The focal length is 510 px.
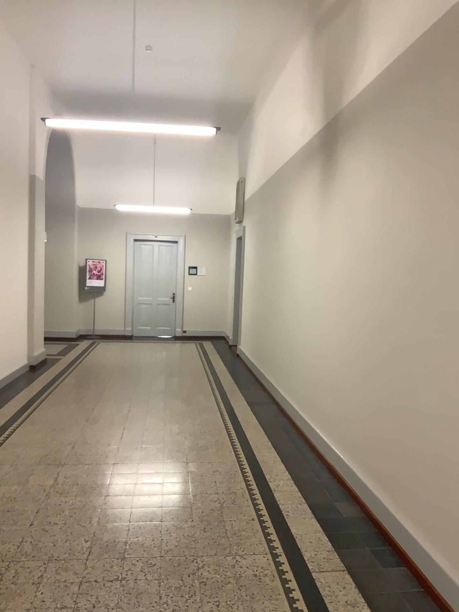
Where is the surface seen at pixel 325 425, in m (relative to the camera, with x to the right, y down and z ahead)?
(0.85, 1.11, 4.50)

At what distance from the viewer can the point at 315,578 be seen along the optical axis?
266 cm

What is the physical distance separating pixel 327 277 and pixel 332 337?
21.8 inches

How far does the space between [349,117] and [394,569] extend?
3.21 m

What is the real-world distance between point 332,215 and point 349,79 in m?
1.10

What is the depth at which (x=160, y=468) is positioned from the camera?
4.05 meters

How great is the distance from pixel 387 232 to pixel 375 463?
5.02ft

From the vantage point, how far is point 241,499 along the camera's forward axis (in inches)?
140

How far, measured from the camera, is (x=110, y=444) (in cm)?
454

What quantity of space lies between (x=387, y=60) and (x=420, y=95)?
0.68m

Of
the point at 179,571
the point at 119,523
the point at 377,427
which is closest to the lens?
the point at 179,571

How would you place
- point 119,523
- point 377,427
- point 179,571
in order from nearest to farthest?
point 179,571 < point 119,523 < point 377,427

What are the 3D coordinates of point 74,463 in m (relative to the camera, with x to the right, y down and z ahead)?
(-1.23, 1.31, 4.07)

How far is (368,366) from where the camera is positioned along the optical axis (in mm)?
3568

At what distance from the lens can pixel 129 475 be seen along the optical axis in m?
3.88

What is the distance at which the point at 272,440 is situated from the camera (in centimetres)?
491

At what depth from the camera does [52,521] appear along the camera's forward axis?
3152 mm

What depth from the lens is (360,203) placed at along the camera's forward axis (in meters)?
3.81

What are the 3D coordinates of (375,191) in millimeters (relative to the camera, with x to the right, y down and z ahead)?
(1016, -748, 3535)

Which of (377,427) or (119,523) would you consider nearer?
(119,523)

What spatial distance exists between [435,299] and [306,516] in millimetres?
1648
